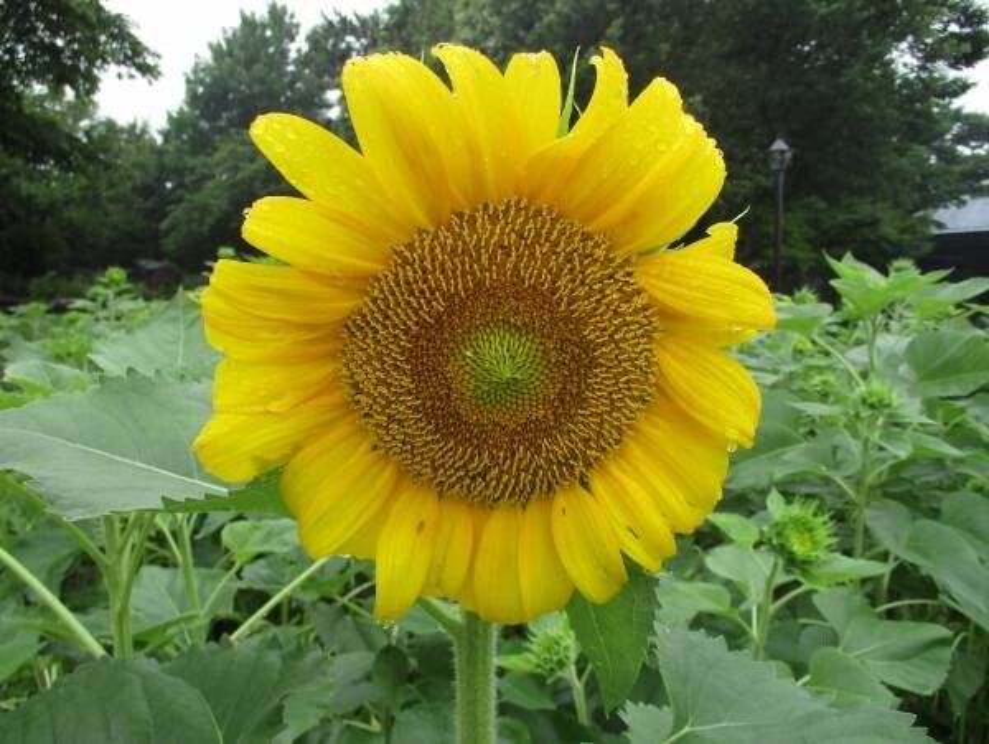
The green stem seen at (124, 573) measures 0.02 metres across.
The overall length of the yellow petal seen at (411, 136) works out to 0.07 metres.
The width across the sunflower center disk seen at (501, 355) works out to 0.13 metres.
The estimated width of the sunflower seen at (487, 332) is 0.24 metres.
